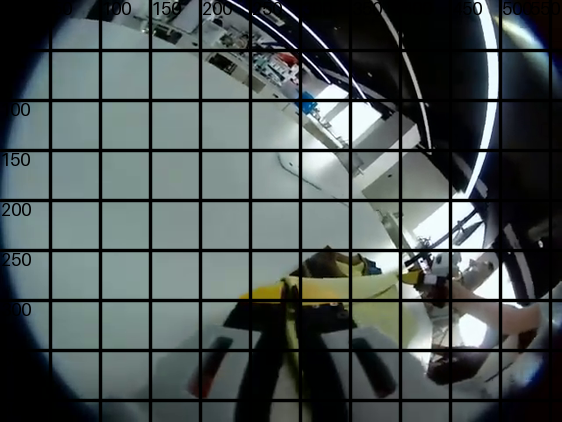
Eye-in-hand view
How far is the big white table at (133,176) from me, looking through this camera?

11.0cm

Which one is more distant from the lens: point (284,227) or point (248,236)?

Point (284,227)

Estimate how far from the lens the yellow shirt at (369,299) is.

22.1cm

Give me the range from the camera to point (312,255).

22.3cm

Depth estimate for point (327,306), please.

8.5cm

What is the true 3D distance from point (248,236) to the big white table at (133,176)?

12.1cm

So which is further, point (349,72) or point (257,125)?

Point (349,72)

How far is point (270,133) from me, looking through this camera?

44.5cm

